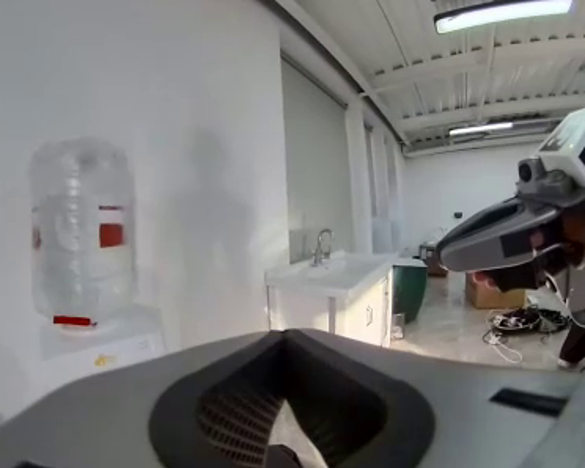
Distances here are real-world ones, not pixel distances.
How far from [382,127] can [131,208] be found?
4.16m

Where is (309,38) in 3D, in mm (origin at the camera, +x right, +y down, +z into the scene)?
(186, -1776, 1761)

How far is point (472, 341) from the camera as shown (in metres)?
1.75

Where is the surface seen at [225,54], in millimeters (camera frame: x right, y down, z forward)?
(-354, -992, 1061)

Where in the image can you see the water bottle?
(80,228)

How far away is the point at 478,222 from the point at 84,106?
3.458 ft

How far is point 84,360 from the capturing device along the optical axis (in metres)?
0.38

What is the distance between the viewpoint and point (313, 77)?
7.129ft

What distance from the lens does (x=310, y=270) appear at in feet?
4.92

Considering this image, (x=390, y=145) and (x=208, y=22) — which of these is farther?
(x=390, y=145)

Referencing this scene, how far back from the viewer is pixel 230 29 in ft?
3.52

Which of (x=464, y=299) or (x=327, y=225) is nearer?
(x=327, y=225)

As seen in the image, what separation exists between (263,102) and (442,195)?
4687mm

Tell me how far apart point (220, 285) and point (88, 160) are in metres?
0.78

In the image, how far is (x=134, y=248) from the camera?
74.8 cm

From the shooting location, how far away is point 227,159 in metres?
1.10

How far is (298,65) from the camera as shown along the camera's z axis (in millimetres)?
1931

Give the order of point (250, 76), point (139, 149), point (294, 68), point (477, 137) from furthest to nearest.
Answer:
1. point (477, 137)
2. point (294, 68)
3. point (250, 76)
4. point (139, 149)
